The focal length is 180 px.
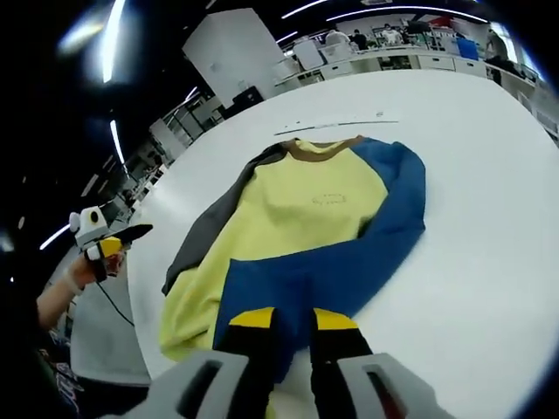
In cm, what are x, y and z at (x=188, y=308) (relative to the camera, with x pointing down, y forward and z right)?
(9.1, 15.8, -10.8)

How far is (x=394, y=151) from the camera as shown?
0.171 meters

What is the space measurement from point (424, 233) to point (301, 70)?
2505 mm

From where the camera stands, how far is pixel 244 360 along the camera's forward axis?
0.054 metres

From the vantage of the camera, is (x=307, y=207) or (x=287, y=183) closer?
(x=307, y=207)

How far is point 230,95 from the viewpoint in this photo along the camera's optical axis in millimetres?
2254

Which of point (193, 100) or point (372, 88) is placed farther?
point (193, 100)

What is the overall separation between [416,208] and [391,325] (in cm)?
9.2

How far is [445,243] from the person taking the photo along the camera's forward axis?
10.6 cm

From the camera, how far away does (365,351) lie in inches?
2.38

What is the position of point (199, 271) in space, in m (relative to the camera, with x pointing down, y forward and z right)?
(0.054, 0.184, -0.102)

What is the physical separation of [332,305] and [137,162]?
19.707 feet

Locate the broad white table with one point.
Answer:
(488, 175)

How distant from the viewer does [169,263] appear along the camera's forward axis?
28.6cm

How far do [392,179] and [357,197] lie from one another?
1.59 inches

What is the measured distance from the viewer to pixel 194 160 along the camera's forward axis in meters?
0.781

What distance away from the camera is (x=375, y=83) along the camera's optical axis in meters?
0.418

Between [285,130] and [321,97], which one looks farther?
[321,97]
